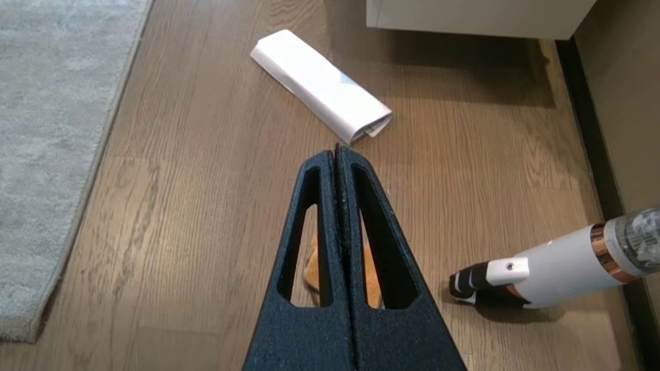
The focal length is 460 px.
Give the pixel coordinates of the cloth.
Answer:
(368, 272)

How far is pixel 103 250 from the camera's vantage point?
28.38 inches

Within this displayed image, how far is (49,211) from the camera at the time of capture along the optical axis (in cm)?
73.8

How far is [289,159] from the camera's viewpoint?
0.83 meters

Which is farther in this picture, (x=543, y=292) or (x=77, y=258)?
(x=77, y=258)

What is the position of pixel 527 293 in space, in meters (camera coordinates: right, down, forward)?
(0.265, 0.147, 0.633)

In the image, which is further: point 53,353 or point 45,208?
point 45,208

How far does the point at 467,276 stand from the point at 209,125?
528 mm

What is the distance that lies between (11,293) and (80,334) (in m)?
0.13

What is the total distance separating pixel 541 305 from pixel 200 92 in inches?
27.50

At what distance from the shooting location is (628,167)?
2.576 feet

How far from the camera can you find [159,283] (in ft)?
2.31

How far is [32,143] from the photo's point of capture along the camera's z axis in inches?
31.32

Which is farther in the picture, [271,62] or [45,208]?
[271,62]

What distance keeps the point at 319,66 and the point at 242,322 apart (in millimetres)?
513

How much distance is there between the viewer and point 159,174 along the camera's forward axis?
0.79 metres

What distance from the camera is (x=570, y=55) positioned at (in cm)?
96.2

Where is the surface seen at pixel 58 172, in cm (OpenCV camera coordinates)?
(-48.9, -2.3, 77.4)
